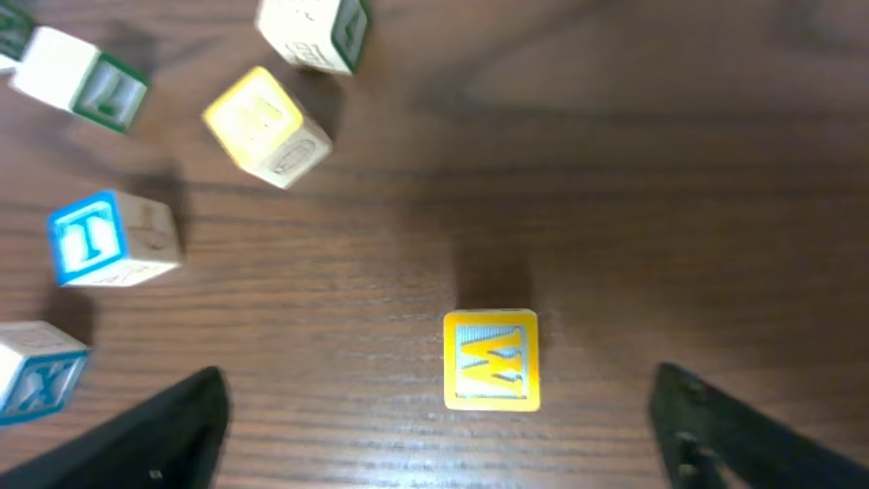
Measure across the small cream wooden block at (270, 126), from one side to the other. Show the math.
Actual size ≈ 3.1 cm
Edge pixels: (235, 161), (296, 103)
Apparent size = √((296 − 235)² + (161 − 103)²) = 84 px
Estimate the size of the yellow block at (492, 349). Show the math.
Actual size ≈ 3.2 cm
Edge pixels: (492, 310), (492, 409)
Apparent size = 409 − 310 = 99 px
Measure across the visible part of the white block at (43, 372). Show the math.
Actual size ≈ 4.0 cm
Edge pixels: (43, 322), (43, 416)
Apparent size = 416 − 322 = 94 px
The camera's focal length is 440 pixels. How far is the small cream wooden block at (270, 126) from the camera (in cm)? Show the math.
Distance from the camera = focal length × actual size / apparent size = 440 × 3.1 / 84 = 16.2 cm
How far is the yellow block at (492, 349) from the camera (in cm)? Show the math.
Distance from the camera = focal length × actual size / apparent size = 440 × 3.2 / 99 = 14.2 cm
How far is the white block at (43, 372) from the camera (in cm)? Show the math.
Distance from the camera = focal length × actual size / apparent size = 440 × 4.0 / 94 = 18.7 cm
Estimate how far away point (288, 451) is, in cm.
17.7
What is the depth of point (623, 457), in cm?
15.6
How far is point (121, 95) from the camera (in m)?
0.20
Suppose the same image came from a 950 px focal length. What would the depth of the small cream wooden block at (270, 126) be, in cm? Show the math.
Distance from the camera = focal length × actual size / apparent size = 950 × 3.1 / 84 = 35.1 cm
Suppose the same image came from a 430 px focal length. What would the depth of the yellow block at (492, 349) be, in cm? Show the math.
Distance from the camera = focal length × actual size / apparent size = 430 × 3.2 / 99 = 13.9 cm
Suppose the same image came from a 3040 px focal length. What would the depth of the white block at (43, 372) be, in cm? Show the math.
Distance from the camera = focal length × actual size / apparent size = 3040 × 4.0 / 94 = 129.4 cm
